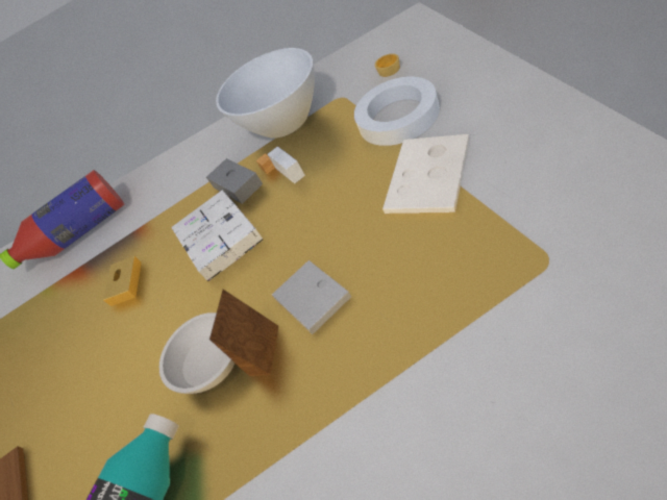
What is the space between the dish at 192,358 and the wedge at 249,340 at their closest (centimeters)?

0.6

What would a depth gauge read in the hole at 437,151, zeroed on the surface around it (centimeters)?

0.7

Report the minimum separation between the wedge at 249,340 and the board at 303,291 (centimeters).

1.8

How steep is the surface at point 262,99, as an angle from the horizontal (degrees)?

57

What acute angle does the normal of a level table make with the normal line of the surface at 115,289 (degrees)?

1

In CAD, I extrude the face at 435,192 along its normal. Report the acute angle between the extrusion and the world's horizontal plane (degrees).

90

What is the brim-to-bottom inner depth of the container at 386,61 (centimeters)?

1.2

